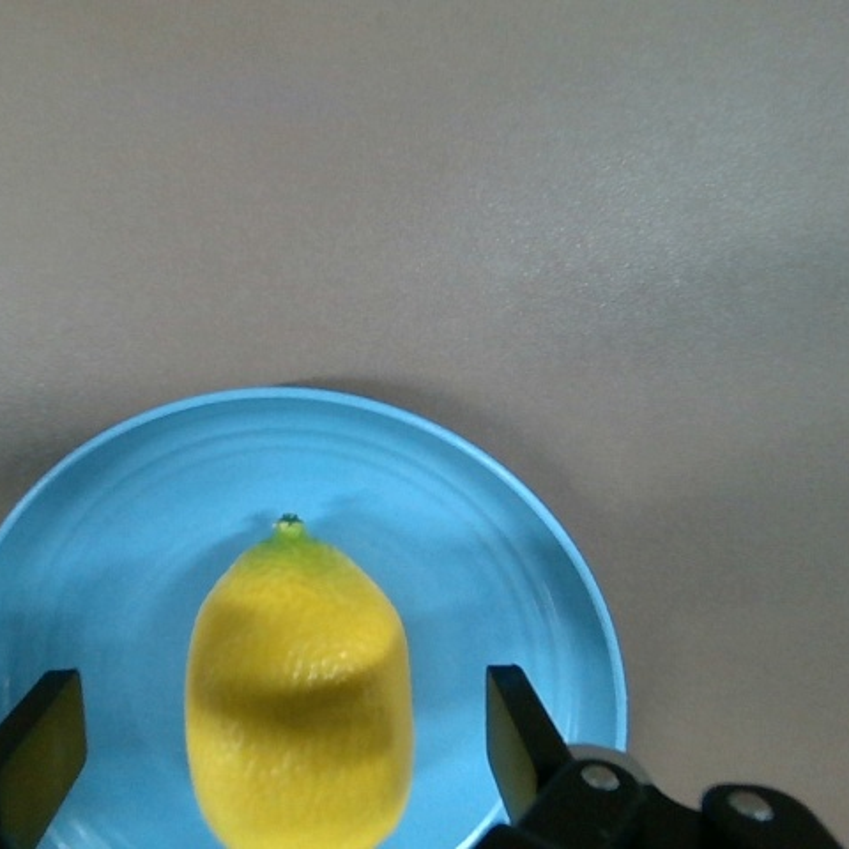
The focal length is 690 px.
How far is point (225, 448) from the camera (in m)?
0.202
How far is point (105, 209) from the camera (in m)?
0.209
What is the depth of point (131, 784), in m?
0.218
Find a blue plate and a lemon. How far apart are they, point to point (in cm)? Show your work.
Blue plate: pixel (82, 550), depth ≈ 20.6 cm
Lemon: pixel (296, 696), depth ≈ 15.6 cm
Difference across the image ≈ 7.1 cm
Depth difference = 20.6 − 15.6 = 5.0 cm
Straight-line distance = √(difference across the image² + depth difference²) = √(7.1² + 5.0²) = 8.7 cm
